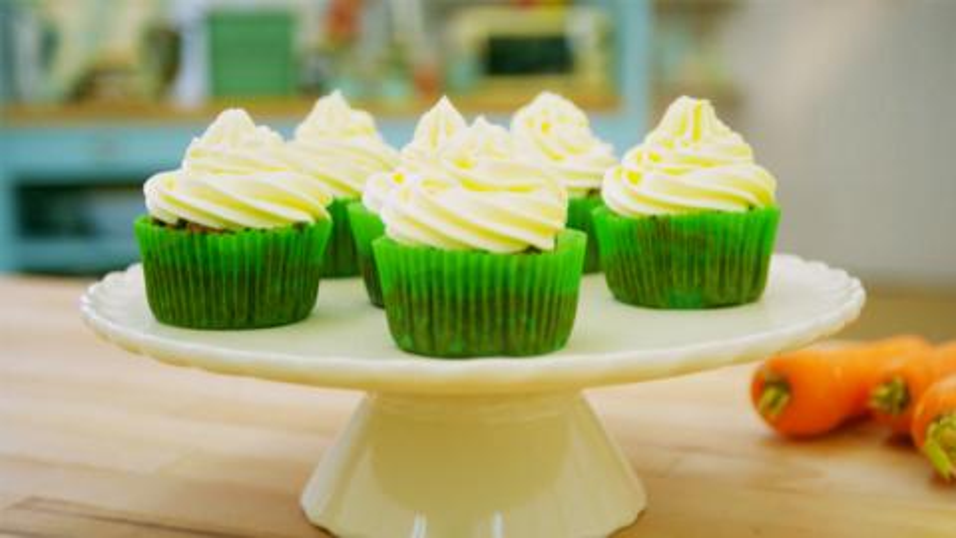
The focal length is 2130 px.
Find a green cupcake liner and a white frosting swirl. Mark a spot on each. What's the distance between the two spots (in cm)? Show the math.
Green cupcake liner: pixel (480, 297), depth ~ 74.8 cm
White frosting swirl: pixel (236, 182), depth ~ 80.1 cm
Offset across the image ~ 10.2 cm
Depth offset = 80.1 - 74.8 = 5.3 cm
Distance = sqrt(offset across the image**2 + depth offset**2) = sqrt(10.2**2 + 5.3**2) = 11.5 cm
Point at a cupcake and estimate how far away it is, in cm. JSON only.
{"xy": [478, 254], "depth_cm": 74.7}
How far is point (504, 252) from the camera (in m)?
0.750
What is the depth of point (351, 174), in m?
0.912
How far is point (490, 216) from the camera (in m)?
0.748
